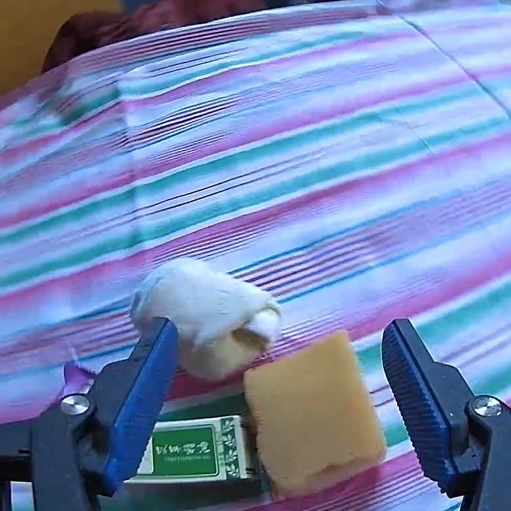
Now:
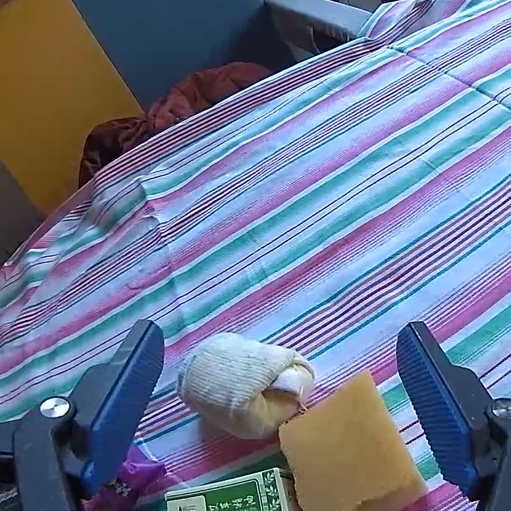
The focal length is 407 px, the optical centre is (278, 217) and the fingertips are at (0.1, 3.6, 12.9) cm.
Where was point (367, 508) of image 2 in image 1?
[329, 472]
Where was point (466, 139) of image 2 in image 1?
[463, 130]
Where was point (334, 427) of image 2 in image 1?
[305, 384]
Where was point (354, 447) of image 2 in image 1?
[324, 408]
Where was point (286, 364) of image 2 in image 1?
[261, 306]
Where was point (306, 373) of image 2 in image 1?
[276, 318]
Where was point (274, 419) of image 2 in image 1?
[238, 362]
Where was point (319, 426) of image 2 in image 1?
[288, 380]
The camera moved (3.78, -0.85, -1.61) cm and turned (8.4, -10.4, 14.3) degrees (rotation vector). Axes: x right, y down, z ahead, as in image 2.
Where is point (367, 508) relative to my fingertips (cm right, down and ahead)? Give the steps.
Same point in image 1: (329, 472)
Lens distortion: noticeable, but triangulation still works here
Corrected for the turn = (329, 472) rotated by (-8.4, 10.4, -14.3) degrees = (499, 548)
Disparity in x = 499 - 367 = 132 px
Pixels from centre = 499 - 278 = 221 px
Depth = (focal length * move right - pixels from centre * move ahead) / disparity = (407 * 3.78 - 221 * (-1.61)) / 132 = (1538.46 - (-355.81)) / 132 = 1894.27 / 132 = 14.4 cm
Right of the camera: about 3.9 cm
Down from the camera: about 13.0 cm
From the fingertips = (right, down, depth) - fingertips = (3.9, 13.0, 14.4) - (0.1, 3.6, 12.9) = (3.8, 9.4, 1.5) cm
Between the fingers? no
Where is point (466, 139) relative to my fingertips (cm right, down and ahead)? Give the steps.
Same point in image 1: (463, 130)
Lens distortion: noticeable, but triangulation still works here
Corrected for the turn = (463, 130) rotated by (-8.4, 10.4, -14.3) degrees = (530, 130)
Disparity in x = 530 - 466 = 64 px
Pixels from centre = 530 - 278 = 252 px
Depth = (focal length * move right - pixels from centre * move ahead) / disparity = (407 * 3.78 - 252 * (-1.61)) / 64 = (1538.46 - (-405.72)) / 64 = 1944.18 / 64 = 30.4 cm
Right of the camera: about 15.4 cm
Down from the camera: about -6.4 cm
From the fingertips = (right, down, depth) - fingertips = (15.4, -6.4, 30.4) - (0.1, 3.6, 12.9) = (15.3, -10.0, 17.5) cm
Between the fingers? no
